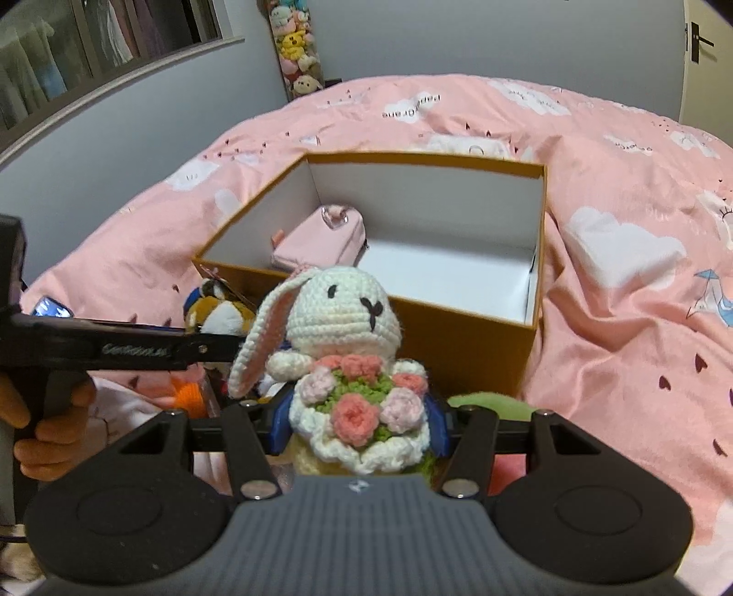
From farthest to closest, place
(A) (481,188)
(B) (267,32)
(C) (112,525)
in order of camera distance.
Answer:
(B) (267,32), (A) (481,188), (C) (112,525)

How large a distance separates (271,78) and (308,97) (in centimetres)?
113.0

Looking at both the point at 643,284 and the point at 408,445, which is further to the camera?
the point at 643,284

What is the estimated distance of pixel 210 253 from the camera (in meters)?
0.318

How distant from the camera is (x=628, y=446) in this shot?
5.61 inches

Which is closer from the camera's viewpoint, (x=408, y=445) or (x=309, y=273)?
(x=408, y=445)

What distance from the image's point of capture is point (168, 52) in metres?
1.279

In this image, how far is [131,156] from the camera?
1187mm

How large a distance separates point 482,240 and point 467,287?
76 mm

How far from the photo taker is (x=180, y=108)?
1.345 metres

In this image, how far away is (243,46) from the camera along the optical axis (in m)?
1.549

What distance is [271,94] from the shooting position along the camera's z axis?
1.894 metres

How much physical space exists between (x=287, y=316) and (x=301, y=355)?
0.122ft

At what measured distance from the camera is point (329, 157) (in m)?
0.396

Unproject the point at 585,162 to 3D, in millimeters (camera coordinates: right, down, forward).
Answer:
(287, -187, 339)

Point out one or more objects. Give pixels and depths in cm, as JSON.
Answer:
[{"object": "box", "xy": [462, 342], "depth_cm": 20.5}, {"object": "crocheted rabbit", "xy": [348, 317], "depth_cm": 14.1}, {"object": "pink quilt", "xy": [631, 275], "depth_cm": 24.1}, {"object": "pink pouch", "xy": [320, 243], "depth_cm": 39.7}]

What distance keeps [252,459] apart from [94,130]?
1.620 m

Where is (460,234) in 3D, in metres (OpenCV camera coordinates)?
(0.123, -0.091, 0.404)
